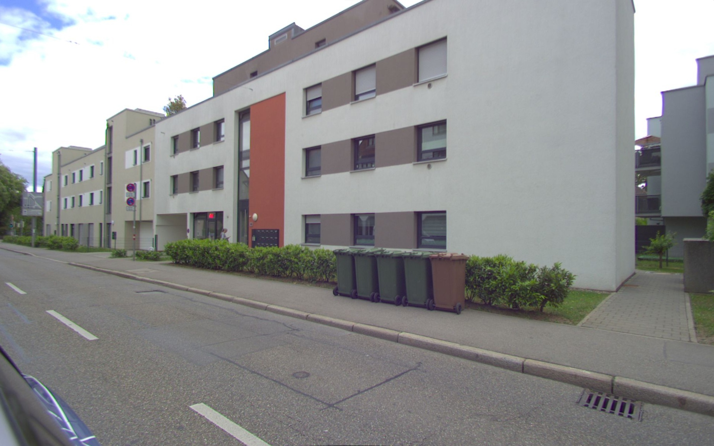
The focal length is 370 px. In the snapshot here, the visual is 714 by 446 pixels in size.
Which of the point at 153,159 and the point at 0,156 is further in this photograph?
the point at 0,156

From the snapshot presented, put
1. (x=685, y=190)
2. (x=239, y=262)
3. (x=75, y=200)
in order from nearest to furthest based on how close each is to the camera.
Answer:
(x=239, y=262), (x=685, y=190), (x=75, y=200)

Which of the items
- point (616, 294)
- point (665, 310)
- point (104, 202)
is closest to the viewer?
point (665, 310)

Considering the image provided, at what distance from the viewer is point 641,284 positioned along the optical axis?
1098 cm

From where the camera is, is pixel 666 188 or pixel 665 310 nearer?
pixel 665 310

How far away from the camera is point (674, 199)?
20.9 m

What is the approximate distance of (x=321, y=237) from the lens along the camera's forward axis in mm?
16319

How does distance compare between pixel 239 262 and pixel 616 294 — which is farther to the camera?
pixel 239 262

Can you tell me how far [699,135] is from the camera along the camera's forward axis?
20.4 meters

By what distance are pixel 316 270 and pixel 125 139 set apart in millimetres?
31527

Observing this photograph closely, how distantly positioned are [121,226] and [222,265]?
2572 centimetres

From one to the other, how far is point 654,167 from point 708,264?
1699cm

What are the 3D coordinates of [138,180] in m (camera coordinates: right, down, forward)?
(-17.90, -3.33, 31.10)

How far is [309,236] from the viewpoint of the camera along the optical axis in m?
17.2

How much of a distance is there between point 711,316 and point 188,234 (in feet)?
100

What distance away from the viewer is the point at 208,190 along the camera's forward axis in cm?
2305

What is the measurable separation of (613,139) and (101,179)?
140ft

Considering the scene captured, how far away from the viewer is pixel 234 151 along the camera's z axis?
69.9 feet

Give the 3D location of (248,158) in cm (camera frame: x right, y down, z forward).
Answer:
(-583, -349, 2095)

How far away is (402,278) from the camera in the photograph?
24.5ft

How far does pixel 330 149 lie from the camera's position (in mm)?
16122

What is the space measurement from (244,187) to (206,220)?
156 inches

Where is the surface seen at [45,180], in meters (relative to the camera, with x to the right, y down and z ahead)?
(-46.45, -6.08, 56.26)
